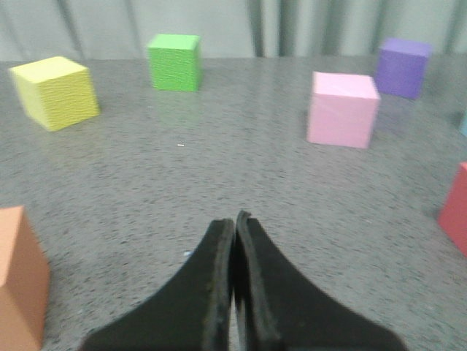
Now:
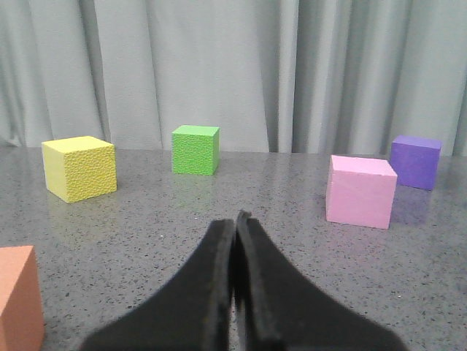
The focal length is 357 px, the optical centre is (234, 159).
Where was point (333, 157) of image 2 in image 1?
[316, 75]
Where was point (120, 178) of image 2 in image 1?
[101, 99]
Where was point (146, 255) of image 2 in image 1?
[135, 188]
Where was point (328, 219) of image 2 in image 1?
[310, 141]
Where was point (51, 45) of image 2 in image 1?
out of view
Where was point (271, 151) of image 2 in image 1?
[256, 54]
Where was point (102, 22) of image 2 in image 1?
out of view
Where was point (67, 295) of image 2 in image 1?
[65, 232]
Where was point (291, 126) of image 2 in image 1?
[278, 27]
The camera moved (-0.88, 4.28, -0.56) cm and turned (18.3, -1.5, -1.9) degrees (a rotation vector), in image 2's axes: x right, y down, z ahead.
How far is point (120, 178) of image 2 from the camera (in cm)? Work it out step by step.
In image 1: (101, 99)
Lens distortion: small
With the camera's turn undone = (101, 99) rotated by (-18.3, 1.5, 1.9) degrees = (112, 210)
Parallax in y = 210 − 178 = 32 px
Pixels from centre = 210 − 159 = 51 px
Depth = (focal length × move down − pixels from centre × move ahead) / parallax = (357 × 4.28 − 51 × (-0.56)) / 32 = (1527.96 − (-28.56)) / 32 = 1556.52 / 32 = 48.6 cm
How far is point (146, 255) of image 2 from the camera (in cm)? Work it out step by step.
In image 1: (135, 188)
Lens distortion: small
With the camera's turn undone = (135, 188) rotated by (-18.3, 1.5, 1.9) degrees = (135, 306)
Parallax in y = 306 − 255 = 51 px
Pixels from centre = 306 − 159 = 147 px
Depth = (focal length × move down − pixels from centre × move ahead) / parallax = (357 × 4.28 − 147 × (-0.56)) / 51 = (1527.96 − (-82.32)) / 51 = 1610.28 / 51 = 31.6 cm
